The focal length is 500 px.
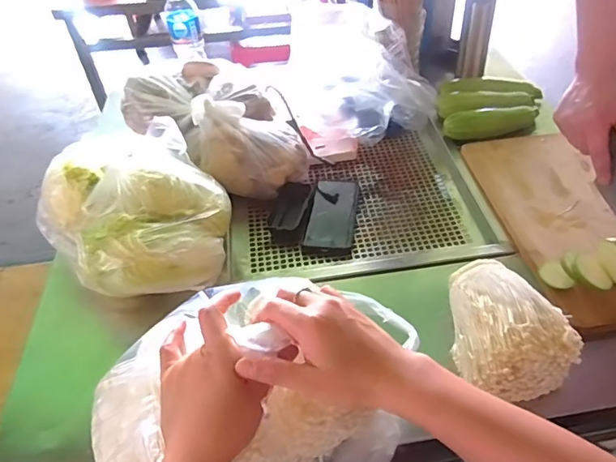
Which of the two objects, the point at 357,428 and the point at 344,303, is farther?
the point at 357,428

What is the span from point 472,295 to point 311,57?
557 mm

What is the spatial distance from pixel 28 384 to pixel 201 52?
71.5 centimetres

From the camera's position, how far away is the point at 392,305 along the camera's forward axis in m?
1.017

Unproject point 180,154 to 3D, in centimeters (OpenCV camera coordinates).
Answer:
(-17.5, -10.5, 69.7)

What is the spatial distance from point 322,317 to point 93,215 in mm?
389

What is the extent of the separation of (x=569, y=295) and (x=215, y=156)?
542 millimetres

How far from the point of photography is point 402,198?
842mm

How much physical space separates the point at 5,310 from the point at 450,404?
4.676 ft

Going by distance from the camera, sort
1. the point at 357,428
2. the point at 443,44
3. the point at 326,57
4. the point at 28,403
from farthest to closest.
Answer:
the point at 443,44, the point at 326,57, the point at 28,403, the point at 357,428

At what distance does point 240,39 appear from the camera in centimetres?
218.8

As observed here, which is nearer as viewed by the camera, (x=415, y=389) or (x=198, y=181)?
(x=415, y=389)

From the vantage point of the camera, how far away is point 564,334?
0.529 meters

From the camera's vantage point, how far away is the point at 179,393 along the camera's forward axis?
369mm

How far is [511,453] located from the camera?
1.097ft

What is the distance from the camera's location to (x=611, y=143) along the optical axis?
0.612m

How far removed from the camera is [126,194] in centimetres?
62.8

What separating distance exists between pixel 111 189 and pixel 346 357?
414mm

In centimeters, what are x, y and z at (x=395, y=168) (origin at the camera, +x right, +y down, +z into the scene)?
(16.0, -11.5, 90.1)

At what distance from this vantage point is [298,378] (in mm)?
360

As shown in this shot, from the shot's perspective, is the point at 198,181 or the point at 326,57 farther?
the point at 326,57

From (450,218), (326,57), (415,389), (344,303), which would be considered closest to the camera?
(415,389)

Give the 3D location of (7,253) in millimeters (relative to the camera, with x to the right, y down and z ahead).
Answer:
(-1056, 79, 1825)
